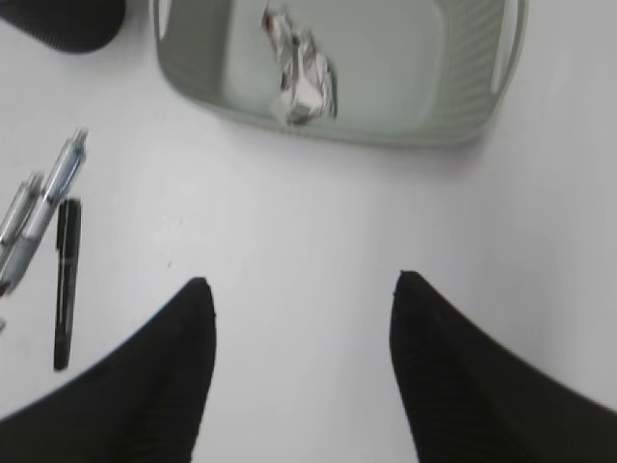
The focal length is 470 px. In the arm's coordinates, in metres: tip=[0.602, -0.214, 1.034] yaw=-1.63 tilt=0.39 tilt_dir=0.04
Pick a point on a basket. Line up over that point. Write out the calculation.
Basket: at (337, 129)
Where the gripper would land: (312, 235)
Gap right in the image ≈ 0.018 m
Gap up in the image ≈ 0.077 m
Image right, in the arm's axes = (cos(yaw), sin(yaw)) = (cos(-1.63), sin(-1.63)) = (-0.059, -0.998)
Image up, in the arm's axes = (-sin(yaw), cos(yaw)) = (0.998, -0.059)
Move = gap right × image right + gap up × image up = 0.018 × (-0.059, -0.998) + 0.077 × (0.998, -0.059) = (0.076, -0.023) m
Goal = tip + move = (0.602, -0.214) + (0.076, -0.023) = (0.678, -0.237) m
Distance to move = √(0.076² + (-0.023)²) = 0.079 m
Lined up before moving (within 0.02 m)? 0.079 ≥ 0.02, so no
